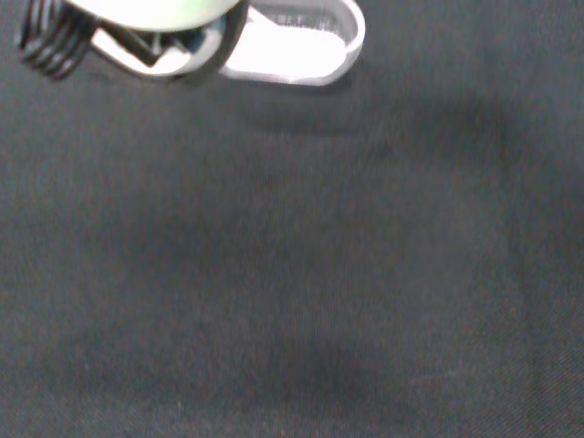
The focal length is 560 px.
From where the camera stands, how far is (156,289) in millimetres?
172

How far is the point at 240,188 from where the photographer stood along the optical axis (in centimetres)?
18.8

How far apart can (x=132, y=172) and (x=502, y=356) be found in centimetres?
13.2

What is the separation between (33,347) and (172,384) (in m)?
0.04

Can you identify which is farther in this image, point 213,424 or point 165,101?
point 165,101

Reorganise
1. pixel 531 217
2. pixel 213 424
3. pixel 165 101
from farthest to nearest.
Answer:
pixel 165 101
pixel 531 217
pixel 213 424

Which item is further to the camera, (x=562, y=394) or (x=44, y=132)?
(x=44, y=132)

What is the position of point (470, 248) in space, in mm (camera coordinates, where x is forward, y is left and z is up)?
(175, -55, -9)

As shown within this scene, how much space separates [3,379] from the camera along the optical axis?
16.1cm

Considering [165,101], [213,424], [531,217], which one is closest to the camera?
[213,424]

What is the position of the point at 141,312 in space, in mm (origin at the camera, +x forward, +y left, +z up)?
(169, 46, -28)

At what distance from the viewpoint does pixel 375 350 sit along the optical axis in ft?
0.53

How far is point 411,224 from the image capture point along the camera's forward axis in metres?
0.18

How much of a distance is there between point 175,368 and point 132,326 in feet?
0.06

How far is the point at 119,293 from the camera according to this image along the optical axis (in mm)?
172

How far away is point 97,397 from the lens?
15.8 centimetres

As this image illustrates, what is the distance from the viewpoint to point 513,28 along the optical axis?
224 millimetres

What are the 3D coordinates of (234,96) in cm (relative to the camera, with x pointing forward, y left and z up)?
(20.9, 2.3, 4.6)

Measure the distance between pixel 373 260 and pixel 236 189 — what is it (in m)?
0.05

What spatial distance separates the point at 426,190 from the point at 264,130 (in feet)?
0.20

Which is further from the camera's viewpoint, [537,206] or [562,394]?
[537,206]

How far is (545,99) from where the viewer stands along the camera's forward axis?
0.674ft
